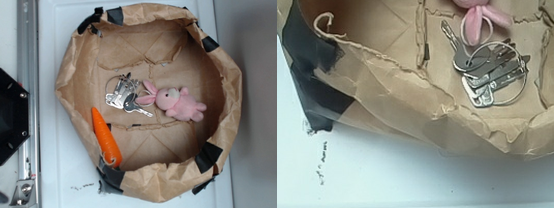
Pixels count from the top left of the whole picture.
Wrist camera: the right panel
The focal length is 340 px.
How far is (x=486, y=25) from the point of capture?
12.15 inches

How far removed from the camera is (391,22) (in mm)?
309

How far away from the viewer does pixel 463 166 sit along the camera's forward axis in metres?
0.282

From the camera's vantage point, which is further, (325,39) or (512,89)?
(512,89)

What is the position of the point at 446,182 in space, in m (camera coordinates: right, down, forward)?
(0.026, 0.065, 0.280)

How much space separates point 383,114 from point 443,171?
0.375ft

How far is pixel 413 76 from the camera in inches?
6.57

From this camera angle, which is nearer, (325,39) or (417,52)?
(325,39)

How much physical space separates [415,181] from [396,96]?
13.0cm

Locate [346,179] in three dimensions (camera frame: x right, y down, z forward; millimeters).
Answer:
(-59, 63, 285)

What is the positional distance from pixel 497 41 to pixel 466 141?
0.161m

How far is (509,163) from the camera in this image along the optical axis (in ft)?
0.923

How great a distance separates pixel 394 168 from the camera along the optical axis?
0.935 ft

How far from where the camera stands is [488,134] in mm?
160

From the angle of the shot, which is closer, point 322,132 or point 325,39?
point 325,39

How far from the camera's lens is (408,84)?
166 millimetres

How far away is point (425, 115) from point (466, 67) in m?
0.140

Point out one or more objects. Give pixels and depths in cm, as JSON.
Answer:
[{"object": "silver keys", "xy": [488, 68], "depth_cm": 29.8}, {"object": "white board", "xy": [462, 182], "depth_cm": 27.9}]
